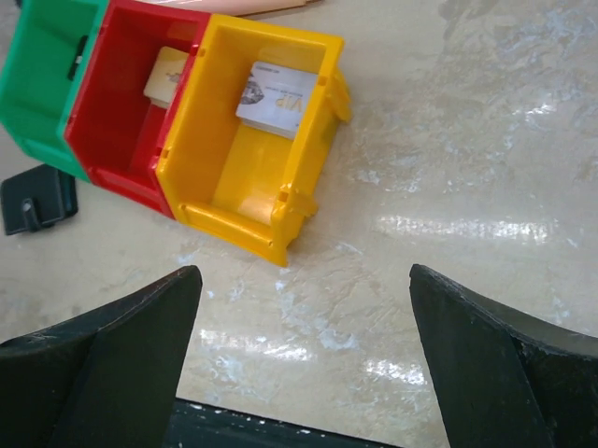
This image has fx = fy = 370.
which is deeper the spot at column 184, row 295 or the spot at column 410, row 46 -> The spot at column 410, row 46 is deeper.
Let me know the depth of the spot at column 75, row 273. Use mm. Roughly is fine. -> 432 millimeters, roughly.
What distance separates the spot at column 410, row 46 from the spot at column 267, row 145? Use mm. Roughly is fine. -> It comes to 156 millimeters.
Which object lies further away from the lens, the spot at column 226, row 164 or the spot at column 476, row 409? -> The spot at column 226, row 164 is deeper.
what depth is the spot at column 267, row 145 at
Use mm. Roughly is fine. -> Around 357 millimeters.
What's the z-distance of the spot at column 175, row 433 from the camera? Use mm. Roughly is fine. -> The depth is 365 millimeters.
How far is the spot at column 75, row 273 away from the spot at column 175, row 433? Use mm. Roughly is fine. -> Best guess: 220 millimeters.
